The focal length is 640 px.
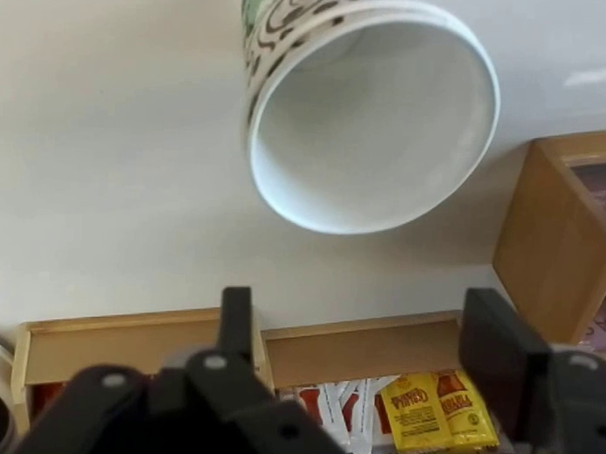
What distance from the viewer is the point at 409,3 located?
19.6 cm

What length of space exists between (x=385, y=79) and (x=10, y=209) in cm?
22.6

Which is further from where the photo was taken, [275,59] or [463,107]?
[463,107]

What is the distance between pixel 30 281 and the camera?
400 millimetres

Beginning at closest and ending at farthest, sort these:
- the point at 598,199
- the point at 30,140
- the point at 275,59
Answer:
the point at 275,59
the point at 30,140
the point at 598,199

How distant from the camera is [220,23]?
0.31 metres

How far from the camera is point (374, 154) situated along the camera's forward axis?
261mm

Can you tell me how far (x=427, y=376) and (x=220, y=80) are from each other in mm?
271

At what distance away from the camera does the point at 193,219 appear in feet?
1.29

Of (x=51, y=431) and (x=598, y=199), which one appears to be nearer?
(x=51, y=431)

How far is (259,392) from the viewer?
0.11 m

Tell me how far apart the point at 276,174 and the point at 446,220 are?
0.760 ft

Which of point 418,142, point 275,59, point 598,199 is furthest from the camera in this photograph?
point 598,199

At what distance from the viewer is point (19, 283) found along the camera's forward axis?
0.40m

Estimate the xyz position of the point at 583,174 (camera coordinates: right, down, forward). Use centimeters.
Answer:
(16.3, -3.0, 39.5)

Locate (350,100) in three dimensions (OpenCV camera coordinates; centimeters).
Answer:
(2.0, -5.5, 28.4)

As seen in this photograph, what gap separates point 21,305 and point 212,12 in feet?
0.78

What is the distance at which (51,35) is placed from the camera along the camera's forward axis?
0.30 m

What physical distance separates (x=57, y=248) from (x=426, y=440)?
0.28 metres

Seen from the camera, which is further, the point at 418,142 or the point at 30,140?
the point at 30,140

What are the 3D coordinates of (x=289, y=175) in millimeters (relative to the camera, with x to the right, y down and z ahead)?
(-5, -19, 244)

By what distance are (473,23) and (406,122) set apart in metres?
0.11

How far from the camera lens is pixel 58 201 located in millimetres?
362
